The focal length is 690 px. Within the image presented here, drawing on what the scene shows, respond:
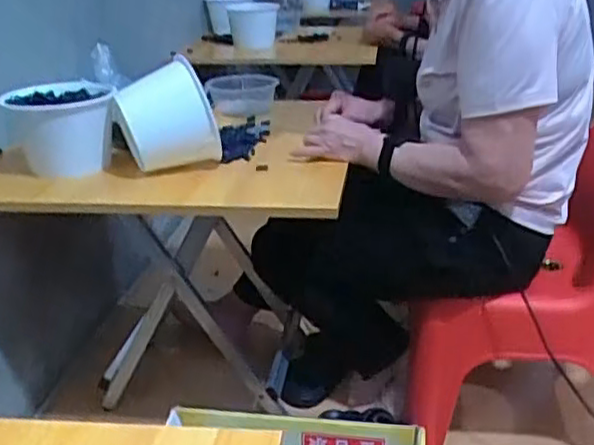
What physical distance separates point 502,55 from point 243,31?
4.474 feet

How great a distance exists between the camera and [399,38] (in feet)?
6.152

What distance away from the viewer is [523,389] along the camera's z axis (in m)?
1.314

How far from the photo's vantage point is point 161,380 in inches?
52.13

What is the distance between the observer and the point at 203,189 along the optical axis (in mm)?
1021

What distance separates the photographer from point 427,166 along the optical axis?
968 millimetres

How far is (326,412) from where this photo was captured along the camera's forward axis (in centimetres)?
124.8

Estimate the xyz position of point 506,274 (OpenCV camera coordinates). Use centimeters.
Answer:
(33.1, 8.2, 108.1)

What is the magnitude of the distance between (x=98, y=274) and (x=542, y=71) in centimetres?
100.3

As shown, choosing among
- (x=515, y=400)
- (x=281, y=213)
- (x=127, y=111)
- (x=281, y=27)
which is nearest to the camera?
(x=281, y=213)

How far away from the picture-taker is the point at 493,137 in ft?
2.945

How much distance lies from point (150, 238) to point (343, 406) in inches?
18.88

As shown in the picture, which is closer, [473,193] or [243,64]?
[473,193]

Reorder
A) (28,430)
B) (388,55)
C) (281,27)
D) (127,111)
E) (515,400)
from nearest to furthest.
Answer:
(28,430)
(127,111)
(515,400)
(388,55)
(281,27)

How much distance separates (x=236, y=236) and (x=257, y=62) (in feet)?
2.389

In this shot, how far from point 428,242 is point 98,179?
19.59 inches

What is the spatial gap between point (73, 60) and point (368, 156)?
65.5 cm

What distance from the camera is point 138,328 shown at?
1.277 meters

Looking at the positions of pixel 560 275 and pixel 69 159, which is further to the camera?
pixel 560 275

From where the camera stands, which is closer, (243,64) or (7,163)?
(7,163)

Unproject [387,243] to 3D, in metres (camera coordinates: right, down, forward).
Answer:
(0.142, 0.033, 1.079)

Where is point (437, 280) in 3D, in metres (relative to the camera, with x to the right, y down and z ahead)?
(0.226, 0.093, 1.102)

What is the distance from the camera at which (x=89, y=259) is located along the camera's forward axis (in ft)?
4.776
